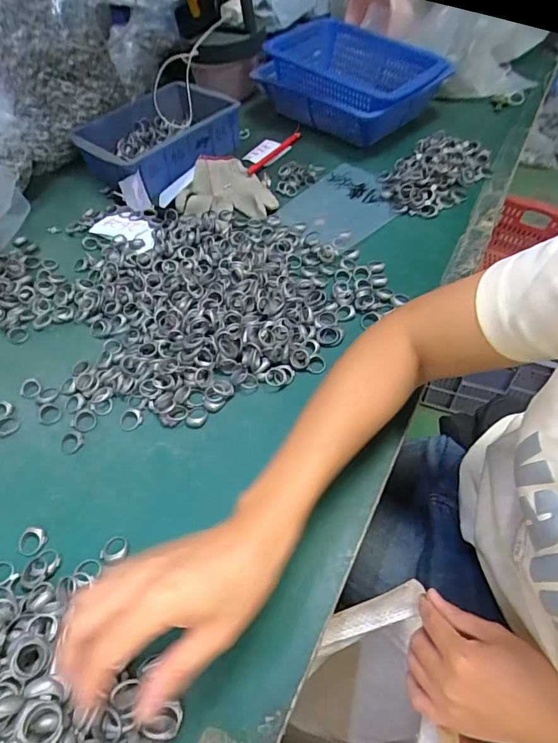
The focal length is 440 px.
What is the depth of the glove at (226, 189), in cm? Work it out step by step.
Endpoints: (175, 199), (279, 205)
True span ≈ 16.3 cm
Span in the image = sqrt((279 - 175)^2 + (205 - 199)^2) = 104 px
Depth = focal length * true span / span in the image = 440 * 16.3 / 104 = 69.0 cm
